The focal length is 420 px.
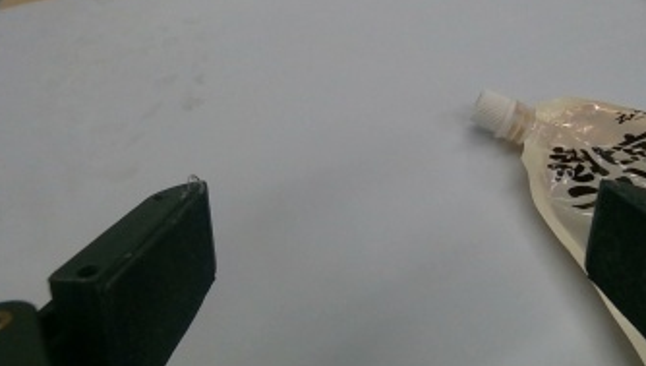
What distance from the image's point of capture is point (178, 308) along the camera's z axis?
8.2 cm

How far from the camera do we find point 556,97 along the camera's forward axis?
21.9 cm

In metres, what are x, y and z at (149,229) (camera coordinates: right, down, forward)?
(-0.030, 0.008, 0.075)

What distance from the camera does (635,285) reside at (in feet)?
0.254

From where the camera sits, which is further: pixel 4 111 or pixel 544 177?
pixel 4 111

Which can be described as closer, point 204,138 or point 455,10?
point 204,138

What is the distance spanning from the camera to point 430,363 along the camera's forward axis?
14.5 centimetres

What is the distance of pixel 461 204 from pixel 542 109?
0.071m

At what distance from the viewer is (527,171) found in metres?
0.183

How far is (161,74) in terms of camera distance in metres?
0.266

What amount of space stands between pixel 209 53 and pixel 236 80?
1.48 inches

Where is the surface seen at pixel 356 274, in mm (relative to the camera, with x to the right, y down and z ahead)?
(14, 36, 169)

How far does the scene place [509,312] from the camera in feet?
0.498

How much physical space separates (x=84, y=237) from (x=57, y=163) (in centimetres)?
5.6

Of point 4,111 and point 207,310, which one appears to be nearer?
point 207,310

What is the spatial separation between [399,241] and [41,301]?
5.77 inches

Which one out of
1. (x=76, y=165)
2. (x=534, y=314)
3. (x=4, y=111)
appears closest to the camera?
(x=534, y=314)

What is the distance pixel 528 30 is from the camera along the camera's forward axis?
26.0 centimetres

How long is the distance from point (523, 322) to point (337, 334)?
6.8 centimetres

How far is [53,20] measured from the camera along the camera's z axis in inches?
12.60

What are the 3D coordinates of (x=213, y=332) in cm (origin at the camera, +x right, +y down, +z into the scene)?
(-4.0, 5.6, 16.1)

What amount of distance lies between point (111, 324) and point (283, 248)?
0.387ft

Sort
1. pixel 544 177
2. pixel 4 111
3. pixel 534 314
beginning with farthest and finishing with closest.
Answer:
pixel 4 111 → pixel 544 177 → pixel 534 314
